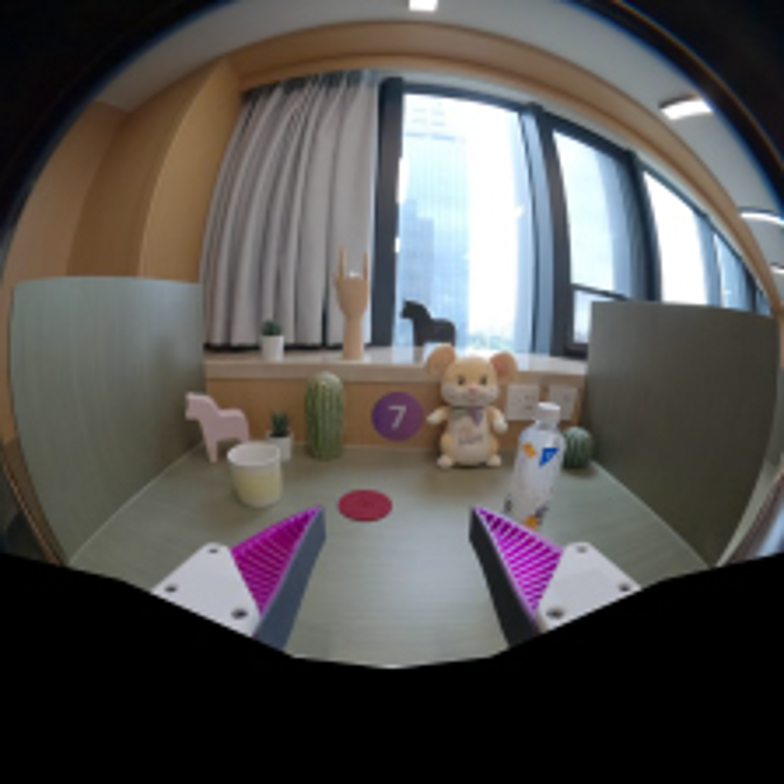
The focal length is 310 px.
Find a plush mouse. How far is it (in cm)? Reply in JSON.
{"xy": [470, 386], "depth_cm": 58.8}
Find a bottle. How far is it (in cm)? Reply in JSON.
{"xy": [540, 446], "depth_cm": 32.0}
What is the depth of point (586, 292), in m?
1.16
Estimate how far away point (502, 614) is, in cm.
8.1
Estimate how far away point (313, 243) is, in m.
0.89
